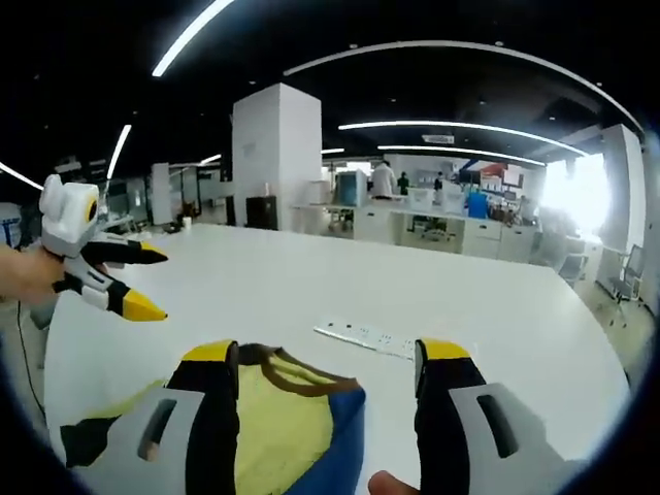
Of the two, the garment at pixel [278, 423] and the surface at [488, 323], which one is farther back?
As for the garment at pixel [278, 423] and the surface at [488, 323], the farther away is the surface at [488, 323].
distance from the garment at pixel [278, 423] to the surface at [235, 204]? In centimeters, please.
Measured point to point, the garment at pixel [278, 423] and the surface at [235, 204] are 348.5 centimeters apart.
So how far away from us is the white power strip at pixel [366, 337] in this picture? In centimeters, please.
In camera coordinates, the white power strip at pixel [366, 337] has a depth of 35.0 centimeters.
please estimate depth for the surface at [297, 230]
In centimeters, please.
The distance between the camera and the surface at [297, 230] comes out to 309.3 centimeters.
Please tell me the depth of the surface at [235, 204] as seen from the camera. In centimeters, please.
In this image, the depth of the surface at [235, 204] is roughly 325.5 centimeters.
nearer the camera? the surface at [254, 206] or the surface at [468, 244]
In this photo, of the surface at [254, 206] and the surface at [468, 244], the one closer to the camera is the surface at [468, 244].
